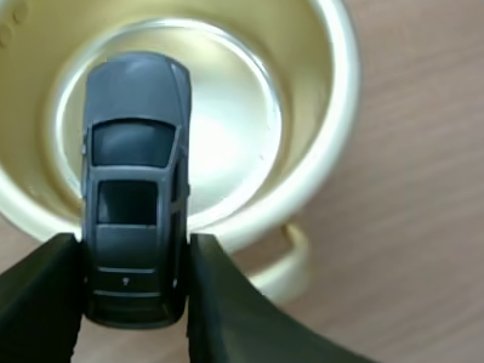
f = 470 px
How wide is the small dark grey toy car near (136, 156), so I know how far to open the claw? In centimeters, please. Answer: 2.4 centimeters.
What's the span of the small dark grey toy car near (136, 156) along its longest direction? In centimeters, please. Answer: 6.6 centimeters.
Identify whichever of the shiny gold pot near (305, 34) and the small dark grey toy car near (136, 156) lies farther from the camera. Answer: The shiny gold pot.
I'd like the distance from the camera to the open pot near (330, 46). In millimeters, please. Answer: 187 millimeters.
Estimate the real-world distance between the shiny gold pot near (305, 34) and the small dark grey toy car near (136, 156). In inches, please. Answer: 5.2 inches.
